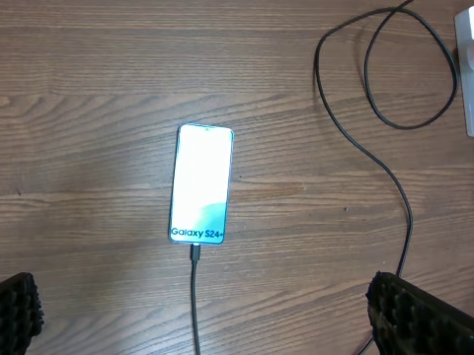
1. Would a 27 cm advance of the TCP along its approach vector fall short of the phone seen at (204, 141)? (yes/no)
Yes.
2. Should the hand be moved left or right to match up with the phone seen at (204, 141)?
Should be right.
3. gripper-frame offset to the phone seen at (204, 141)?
Move the gripper 1.5 cm right, 7.5 cm down and 34.2 cm forward.
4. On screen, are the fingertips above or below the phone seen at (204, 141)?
In the image, the fingertips are below the phone seen at (204, 141).
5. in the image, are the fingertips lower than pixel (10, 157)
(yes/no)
Yes.
